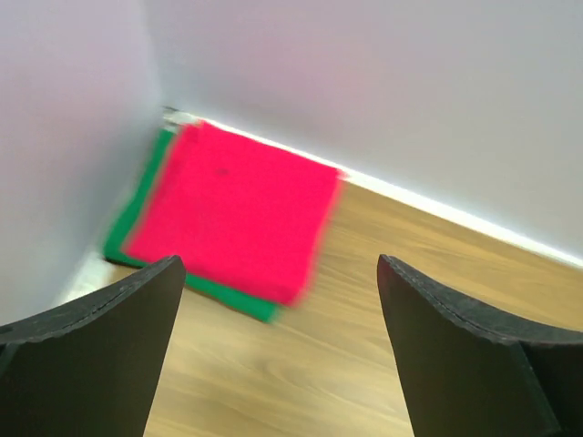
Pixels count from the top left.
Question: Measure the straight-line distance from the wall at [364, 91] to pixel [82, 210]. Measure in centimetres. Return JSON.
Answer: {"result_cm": 39.5}

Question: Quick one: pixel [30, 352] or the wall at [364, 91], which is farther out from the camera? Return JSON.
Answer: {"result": "wall at [364, 91]"}

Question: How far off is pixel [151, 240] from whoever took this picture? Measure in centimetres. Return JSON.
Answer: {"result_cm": 45.0}

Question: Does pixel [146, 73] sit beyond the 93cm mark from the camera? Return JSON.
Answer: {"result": false}

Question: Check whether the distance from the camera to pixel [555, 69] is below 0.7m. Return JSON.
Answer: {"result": true}

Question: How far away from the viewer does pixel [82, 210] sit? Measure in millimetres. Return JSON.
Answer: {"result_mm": 455}

